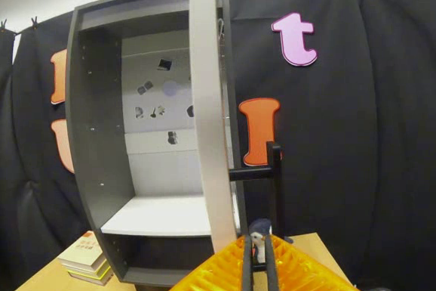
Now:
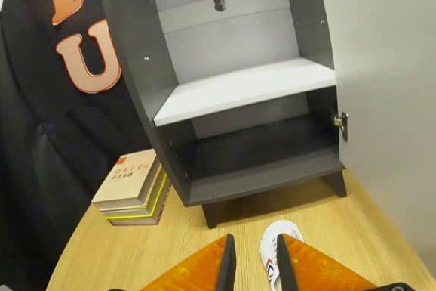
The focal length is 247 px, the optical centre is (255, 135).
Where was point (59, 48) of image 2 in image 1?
[53, 126]
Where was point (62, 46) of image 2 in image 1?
[56, 126]
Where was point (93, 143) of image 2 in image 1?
[71, 210]
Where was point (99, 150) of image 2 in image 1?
[75, 216]
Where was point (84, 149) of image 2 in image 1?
[63, 212]
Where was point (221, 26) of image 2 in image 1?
[171, 157]
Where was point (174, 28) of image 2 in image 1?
[135, 151]
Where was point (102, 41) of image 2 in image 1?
hidden
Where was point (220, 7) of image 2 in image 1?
[172, 141]
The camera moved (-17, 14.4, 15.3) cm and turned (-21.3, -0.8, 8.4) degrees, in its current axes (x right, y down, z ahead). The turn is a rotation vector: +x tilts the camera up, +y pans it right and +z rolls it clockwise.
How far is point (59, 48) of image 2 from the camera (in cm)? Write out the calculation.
Same point in image 1: (53, 126)
Lens distortion: too large to triangulate
Depth by eye ≈ 62.2 cm
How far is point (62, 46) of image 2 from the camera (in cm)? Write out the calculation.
Same point in image 1: (56, 126)
Lens distortion: too large to triangulate
Depth by eye ≈ 62.1 cm
